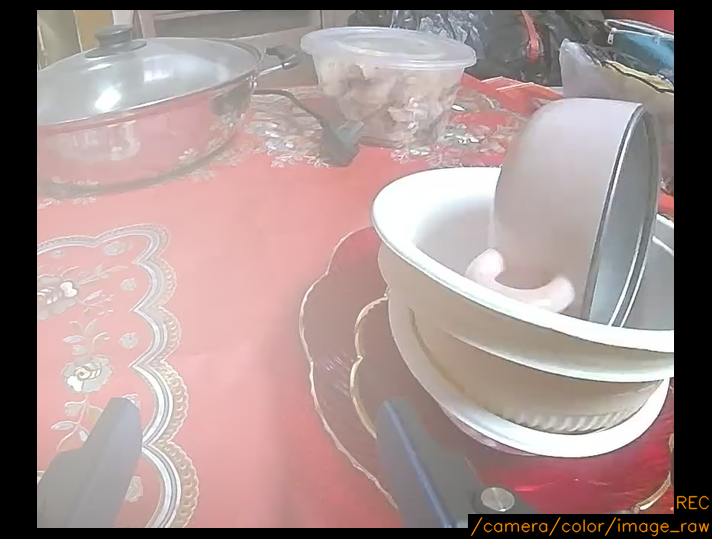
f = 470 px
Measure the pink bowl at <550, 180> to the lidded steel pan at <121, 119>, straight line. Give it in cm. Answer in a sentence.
The straight-line distance between the pink bowl at <550, 180> and the lidded steel pan at <121, 119> is 28 cm.
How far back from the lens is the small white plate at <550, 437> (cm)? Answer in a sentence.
The camera is separated from the small white plate at <550, 437> by 14 cm.
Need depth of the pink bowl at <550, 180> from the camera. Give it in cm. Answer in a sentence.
The range from the camera to the pink bowl at <550, 180> is 13 cm.
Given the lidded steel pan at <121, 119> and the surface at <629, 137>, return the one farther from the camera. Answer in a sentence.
Between the lidded steel pan at <121, 119> and the surface at <629, 137>, the greater distance from the camera belongs to the lidded steel pan at <121, 119>.
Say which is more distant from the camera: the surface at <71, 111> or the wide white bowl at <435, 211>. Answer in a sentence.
Ranking the surface at <71, 111> and the wide white bowl at <435, 211> by depth, the farther comes out as the surface at <71, 111>.
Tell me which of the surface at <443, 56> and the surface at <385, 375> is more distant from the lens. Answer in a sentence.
Of the surface at <443, 56> and the surface at <385, 375>, the more remote from the camera is the surface at <443, 56>.
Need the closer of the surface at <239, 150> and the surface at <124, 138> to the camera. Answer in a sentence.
Out of the surface at <239, 150> and the surface at <124, 138>, closest to the camera is the surface at <124, 138>.
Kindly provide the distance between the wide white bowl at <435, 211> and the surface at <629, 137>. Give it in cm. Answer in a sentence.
The wide white bowl at <435, 211> and the surface at <629, 137> sit about 10 cm from each other.
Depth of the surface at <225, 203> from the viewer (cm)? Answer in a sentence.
The depth of the surface at <225, 203> is 34 cm.
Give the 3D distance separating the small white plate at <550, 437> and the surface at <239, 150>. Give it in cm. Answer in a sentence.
The real-world distance between the small white plate at <550, 437> and the surface at <239, 150> is approximately 36 cm.
